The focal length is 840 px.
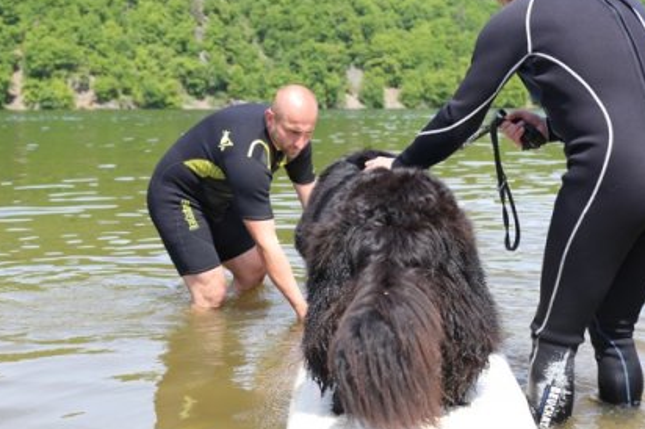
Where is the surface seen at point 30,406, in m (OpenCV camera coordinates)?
(-1.40, 0.92, 4.05)

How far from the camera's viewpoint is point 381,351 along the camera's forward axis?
269cm

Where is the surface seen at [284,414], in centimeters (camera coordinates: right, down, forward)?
(-18, 94, 395)

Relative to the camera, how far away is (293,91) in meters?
5.23

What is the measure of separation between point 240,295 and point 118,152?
52.2 feet

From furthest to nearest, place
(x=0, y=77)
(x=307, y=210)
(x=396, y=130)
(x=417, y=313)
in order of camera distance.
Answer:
1. (x=0, y=77)
2. (x=396, y=130)
3. (x=307, y=210)
4. (x=417, y=313)

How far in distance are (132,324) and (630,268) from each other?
342 centimetres

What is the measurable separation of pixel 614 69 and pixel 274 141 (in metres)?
2.76

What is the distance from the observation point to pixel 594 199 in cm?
314

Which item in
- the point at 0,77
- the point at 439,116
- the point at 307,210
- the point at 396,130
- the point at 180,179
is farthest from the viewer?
the point at 0,77

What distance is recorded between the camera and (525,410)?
2.83 meters

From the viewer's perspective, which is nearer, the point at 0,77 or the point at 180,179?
the point at 180,179

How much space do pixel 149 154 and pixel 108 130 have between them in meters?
12.9

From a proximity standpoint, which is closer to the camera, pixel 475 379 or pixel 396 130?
pixel 475 379

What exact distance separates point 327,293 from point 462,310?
0.51 m

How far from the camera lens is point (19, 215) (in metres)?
10.7

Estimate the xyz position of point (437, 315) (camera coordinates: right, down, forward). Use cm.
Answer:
(40, 35, 290)

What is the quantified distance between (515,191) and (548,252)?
10.1 m

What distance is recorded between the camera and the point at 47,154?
69.3ft

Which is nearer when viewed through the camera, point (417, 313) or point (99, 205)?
point (417, 313)

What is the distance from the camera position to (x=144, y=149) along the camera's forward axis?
23.2m

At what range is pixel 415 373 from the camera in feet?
8.86

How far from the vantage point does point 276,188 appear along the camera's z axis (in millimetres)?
13850
